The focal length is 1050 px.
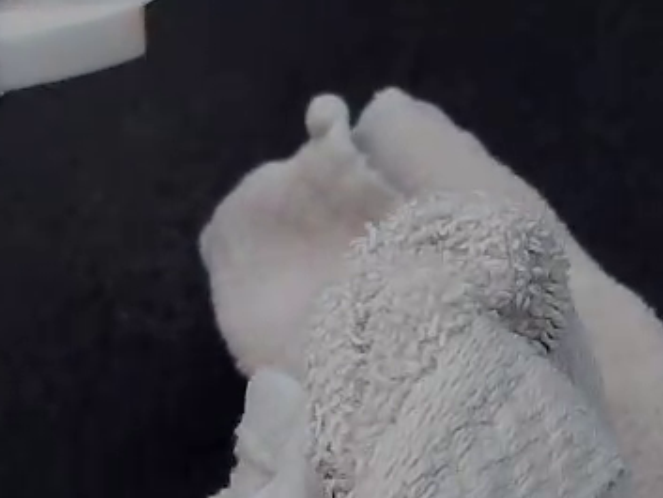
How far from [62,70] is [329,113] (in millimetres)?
75

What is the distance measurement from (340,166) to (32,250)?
0.17 metres

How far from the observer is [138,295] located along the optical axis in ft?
1.12

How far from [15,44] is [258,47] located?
0.19 meters

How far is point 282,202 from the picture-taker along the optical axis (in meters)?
0.27

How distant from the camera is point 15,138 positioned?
464mm

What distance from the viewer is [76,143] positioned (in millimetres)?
433

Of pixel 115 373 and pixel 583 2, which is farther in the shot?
pixel 583 2

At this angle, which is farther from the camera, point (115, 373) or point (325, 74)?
point (325, 74)

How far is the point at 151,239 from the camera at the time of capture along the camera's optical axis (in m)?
0.36

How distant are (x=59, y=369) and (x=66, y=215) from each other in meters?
0.08

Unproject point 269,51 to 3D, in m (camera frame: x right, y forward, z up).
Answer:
(-0.025, 0.419, 0.081)

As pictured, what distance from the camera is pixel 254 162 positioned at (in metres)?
0.37

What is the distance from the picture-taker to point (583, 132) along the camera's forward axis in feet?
1.02

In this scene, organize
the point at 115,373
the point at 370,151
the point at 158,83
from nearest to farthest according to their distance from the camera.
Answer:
the point at 370,151 → the point at 115,373 → the point at 158,83

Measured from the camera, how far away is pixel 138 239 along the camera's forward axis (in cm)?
36.4

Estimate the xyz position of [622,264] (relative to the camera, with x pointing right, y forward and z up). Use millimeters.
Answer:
(78, 269, -3)

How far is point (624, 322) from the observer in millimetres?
235

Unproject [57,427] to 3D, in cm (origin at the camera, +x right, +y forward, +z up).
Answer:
(-8.7, 31.4, -5.5)

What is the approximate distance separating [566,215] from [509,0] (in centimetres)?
12.3

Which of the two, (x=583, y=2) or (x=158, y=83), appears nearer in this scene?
(x=583, y=2)

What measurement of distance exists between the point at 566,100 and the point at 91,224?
0.18 meters

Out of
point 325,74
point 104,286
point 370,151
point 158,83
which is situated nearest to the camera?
point 370,151
